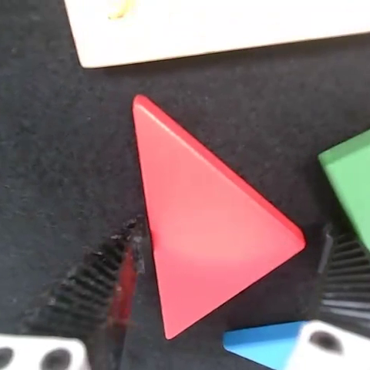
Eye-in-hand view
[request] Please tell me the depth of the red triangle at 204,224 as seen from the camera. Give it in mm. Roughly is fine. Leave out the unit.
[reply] 115
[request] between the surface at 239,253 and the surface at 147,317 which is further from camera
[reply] surface at 147,317
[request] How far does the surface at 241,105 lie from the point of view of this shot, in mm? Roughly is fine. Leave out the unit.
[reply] 100
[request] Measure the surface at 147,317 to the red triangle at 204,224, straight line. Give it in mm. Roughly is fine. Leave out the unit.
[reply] 57
